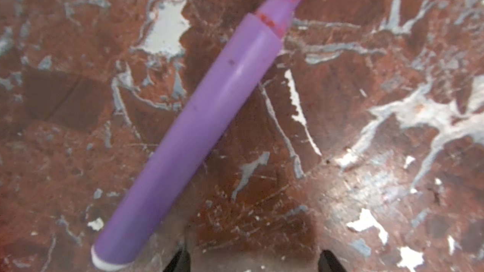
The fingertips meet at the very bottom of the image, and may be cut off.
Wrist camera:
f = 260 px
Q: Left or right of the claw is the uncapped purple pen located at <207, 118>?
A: left
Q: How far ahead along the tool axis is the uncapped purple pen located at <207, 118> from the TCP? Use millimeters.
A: 14
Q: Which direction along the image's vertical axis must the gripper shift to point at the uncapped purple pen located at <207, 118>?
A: up
